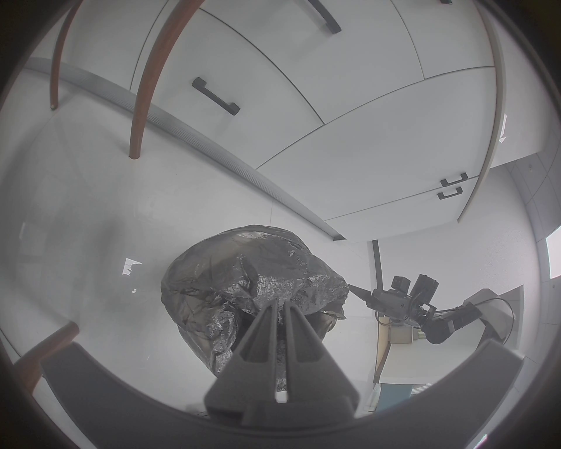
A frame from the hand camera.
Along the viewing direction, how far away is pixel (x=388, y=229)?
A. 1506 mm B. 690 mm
B
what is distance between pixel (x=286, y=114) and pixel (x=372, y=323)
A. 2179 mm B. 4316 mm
A
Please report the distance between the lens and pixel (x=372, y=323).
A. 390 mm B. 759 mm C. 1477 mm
C
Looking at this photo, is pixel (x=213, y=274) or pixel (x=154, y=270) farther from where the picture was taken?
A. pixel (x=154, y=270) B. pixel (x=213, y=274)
A
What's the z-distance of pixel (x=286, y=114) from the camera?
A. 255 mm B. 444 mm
A
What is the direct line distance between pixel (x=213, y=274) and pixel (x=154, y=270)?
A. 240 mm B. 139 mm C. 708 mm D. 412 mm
A
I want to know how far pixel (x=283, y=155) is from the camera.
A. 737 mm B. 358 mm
B
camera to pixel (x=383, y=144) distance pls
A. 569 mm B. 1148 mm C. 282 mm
C
